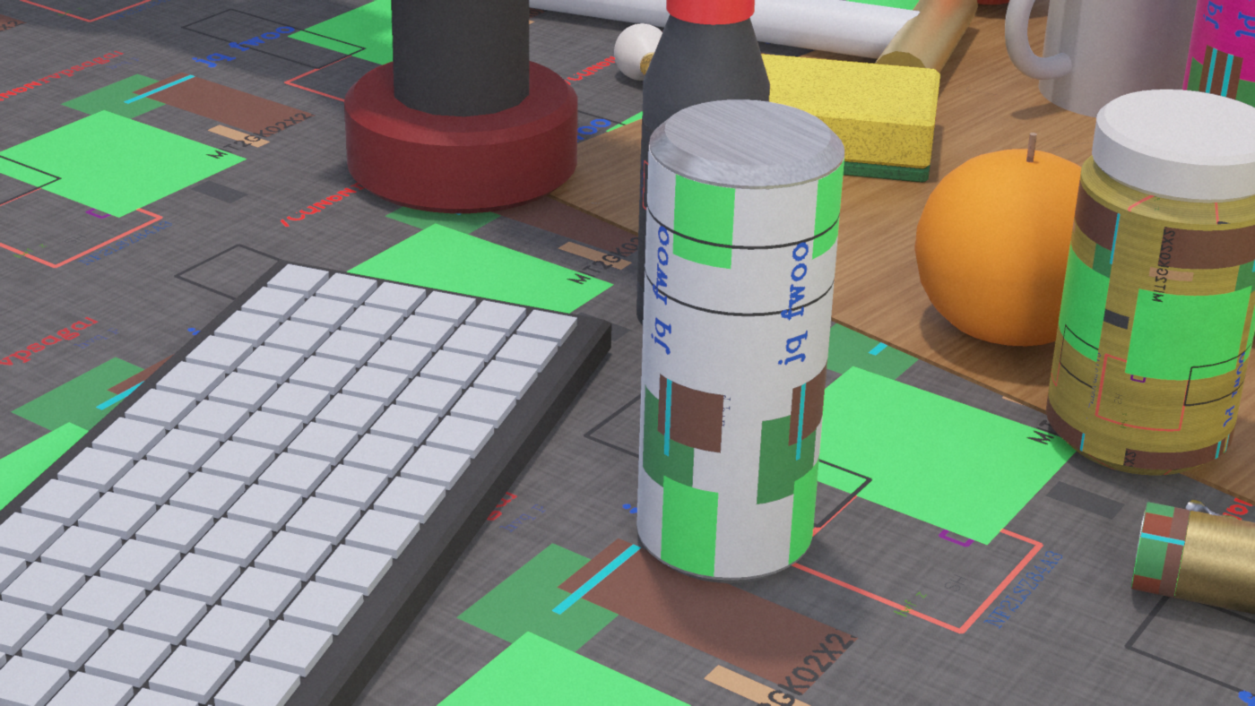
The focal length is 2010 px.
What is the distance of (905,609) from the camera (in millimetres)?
581

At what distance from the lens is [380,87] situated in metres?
0.822

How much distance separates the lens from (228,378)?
2.143 ft

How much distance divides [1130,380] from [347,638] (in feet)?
0.837

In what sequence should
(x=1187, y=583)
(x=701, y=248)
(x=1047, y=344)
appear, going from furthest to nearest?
(x=1047, y=344) > (x=1187, y=583) > (x=701, y=248)

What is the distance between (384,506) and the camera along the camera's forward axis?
1.938 feet

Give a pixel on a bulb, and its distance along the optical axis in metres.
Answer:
[636,49], 0.915 metres

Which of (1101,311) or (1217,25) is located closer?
(1101,311)

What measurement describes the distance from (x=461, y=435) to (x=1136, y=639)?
211 millimetres

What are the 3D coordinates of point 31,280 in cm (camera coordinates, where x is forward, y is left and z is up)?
(74.5, 22.1, 2.7)

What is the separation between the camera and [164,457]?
2.005 feet

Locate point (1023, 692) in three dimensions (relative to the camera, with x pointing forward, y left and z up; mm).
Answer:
(550, -108, -93)

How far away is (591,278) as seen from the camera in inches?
29.85

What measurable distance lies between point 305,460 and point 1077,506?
0.240 metres

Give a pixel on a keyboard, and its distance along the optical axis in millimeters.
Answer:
(279, 494), 595 millimeters

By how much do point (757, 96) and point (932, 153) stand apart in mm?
205

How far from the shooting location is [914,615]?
0.579 meters

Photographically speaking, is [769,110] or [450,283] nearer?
[769,110]

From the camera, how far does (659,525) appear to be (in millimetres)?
587
